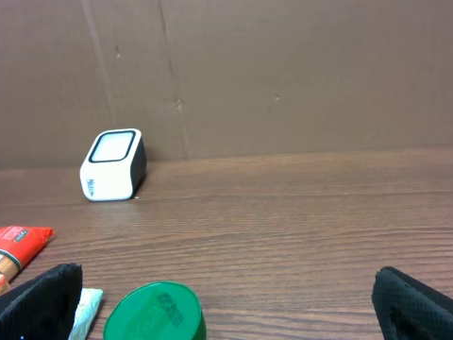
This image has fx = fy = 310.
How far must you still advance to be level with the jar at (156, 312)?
77 millimetres.

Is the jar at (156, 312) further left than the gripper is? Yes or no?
Yes.

